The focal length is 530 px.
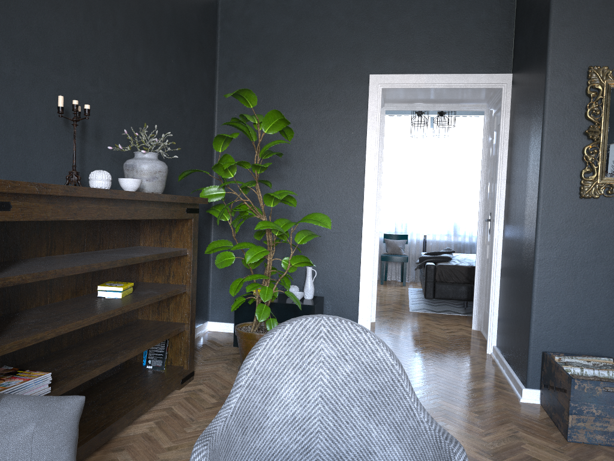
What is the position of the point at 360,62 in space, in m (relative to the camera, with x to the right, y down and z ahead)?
(0.45, -1.49, 4.50)

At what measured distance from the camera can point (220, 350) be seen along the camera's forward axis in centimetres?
414

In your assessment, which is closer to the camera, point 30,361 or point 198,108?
point 30,361

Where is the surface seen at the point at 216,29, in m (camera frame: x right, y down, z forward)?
(-0.80, -1.84, 4.67)

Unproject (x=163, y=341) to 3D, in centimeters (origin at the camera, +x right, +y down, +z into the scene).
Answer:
(-90, 64, 333)

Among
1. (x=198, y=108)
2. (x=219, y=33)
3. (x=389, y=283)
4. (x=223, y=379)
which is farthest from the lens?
(x=389, y=283)

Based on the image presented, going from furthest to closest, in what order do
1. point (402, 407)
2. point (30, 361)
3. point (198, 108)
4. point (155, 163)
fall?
point (198, 108) > point (155, 163) > point (30, 361) > point (402, 407)

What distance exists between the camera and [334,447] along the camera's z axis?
4.87 ft

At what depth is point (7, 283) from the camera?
5.94 ft

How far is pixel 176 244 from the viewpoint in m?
3.38

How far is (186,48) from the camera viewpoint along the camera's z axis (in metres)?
4.09

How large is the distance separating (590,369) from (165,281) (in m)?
2.52

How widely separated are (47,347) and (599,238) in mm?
3103

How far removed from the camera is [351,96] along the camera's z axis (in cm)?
452

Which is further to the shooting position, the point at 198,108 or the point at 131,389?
the point at 198,108

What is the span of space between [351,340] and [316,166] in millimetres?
3237

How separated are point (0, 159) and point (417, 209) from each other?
732 cm

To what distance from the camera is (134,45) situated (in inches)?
131

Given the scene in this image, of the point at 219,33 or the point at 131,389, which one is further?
the point at 219,33

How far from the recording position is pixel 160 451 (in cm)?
241

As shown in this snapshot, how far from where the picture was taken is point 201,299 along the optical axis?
4.66 meters

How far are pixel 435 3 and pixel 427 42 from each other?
32 centimetres

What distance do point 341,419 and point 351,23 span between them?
3.81 m
